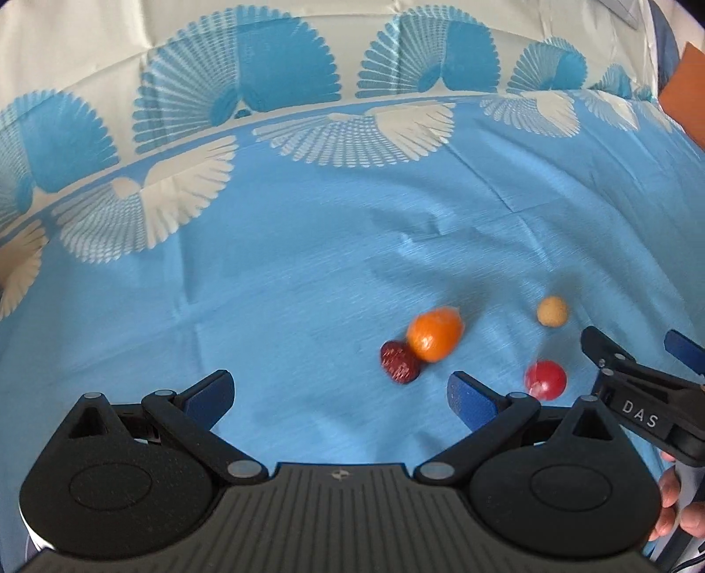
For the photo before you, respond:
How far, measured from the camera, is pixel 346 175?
32.9cm

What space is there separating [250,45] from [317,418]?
0.403 m

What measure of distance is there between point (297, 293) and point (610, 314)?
0.286 m

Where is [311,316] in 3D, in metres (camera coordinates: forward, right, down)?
(0.247, -0.024, 0.016)

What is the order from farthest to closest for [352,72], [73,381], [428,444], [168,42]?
[352,72] → [168,42] → [73,381] → [428,444]

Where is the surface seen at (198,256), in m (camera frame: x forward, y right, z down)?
(0.282, -0.134, -0.035)

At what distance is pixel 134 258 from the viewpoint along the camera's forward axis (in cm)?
28.5

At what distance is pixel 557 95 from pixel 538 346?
20.75 inches

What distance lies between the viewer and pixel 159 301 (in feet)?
0.850

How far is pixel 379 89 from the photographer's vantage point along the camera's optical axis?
0.400 metres

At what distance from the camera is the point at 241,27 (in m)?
0.276

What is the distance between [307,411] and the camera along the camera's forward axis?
0.210 meters

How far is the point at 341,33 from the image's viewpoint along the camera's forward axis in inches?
12.77

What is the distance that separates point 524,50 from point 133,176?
2.172 feet

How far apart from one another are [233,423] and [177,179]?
0.288m

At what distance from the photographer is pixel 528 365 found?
21.5 cm

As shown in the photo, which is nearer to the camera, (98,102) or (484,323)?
(484,323)

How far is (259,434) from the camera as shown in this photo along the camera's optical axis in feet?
0.665

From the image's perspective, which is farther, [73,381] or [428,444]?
[73,381]

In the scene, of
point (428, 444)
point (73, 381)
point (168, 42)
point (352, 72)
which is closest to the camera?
point (428, 444)

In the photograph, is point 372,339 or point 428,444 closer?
point 428,444

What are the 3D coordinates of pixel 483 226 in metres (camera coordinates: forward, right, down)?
(0.286, 0.132, -0.064)

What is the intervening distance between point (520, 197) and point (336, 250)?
0.209m
